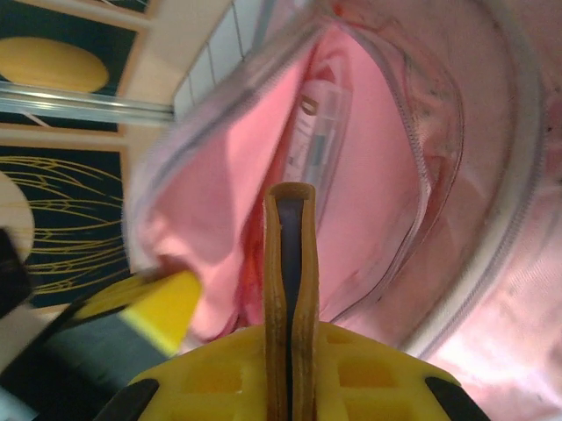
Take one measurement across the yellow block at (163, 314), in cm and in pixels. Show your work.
True span ≈ 3.8 cm
Edge pixels: (145, 336), (195, 276)
Apparent span = √((195 − 145)² + (336 − 276)²) = 78 px
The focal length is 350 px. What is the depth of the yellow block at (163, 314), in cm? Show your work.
Distance from the camera = focal length × true span / apparent span = 350 × 3.8 / 78 = 17.1 cm
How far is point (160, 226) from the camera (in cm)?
16.4
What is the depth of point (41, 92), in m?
0.666
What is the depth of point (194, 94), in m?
0.671
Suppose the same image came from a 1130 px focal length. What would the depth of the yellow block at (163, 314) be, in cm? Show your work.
Distance from the camera = focal length × true span / apparent span = 1130 × 3.8 / 78 = 55.1 cm
